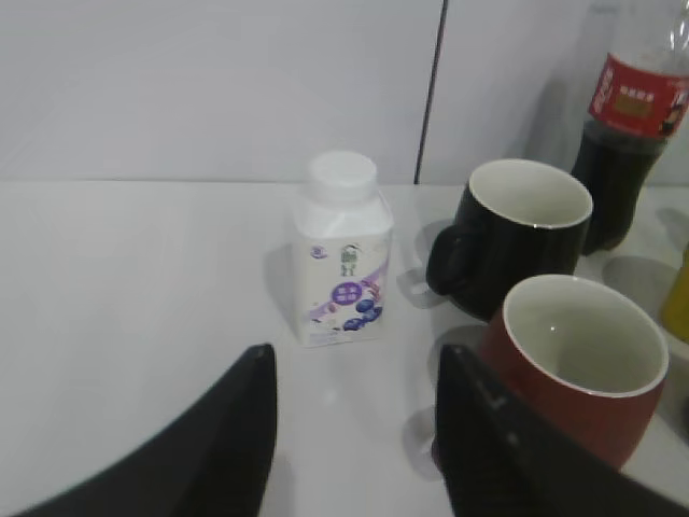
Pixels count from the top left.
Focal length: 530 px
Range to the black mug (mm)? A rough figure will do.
330 mm.
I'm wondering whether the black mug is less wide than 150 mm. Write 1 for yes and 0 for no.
1
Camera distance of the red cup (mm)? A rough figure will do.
299 mm.
